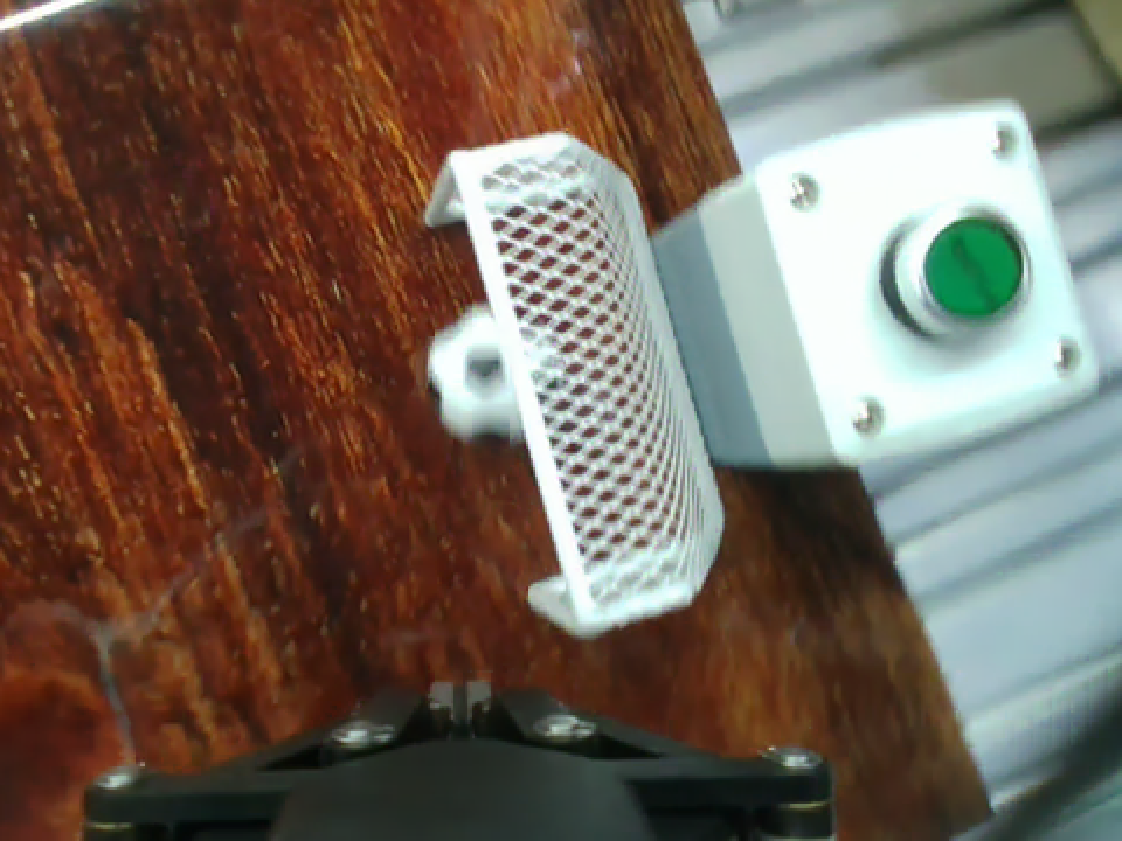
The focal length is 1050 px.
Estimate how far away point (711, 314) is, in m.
0.273
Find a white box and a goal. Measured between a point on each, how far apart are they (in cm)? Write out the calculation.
White box: at (884, 279), depth ≈ 23.2 cm
Goal: at (583, 384), depth ≈ 24.3 cm
Difference in the image plane ≈ 6.9 cm
Depth difference = 24.3 - 23.2 = 1.1 cm
Straight-line distance = √(difference in the image plane² + depth difference²) = √(6.9² + 1.1²) = 7.0 cm
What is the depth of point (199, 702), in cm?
27.8
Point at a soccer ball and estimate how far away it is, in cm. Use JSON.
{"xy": [478, 381], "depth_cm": 29.2}
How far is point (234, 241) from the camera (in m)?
0.283
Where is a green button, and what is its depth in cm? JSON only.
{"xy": [961, 265], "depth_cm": 22.6}
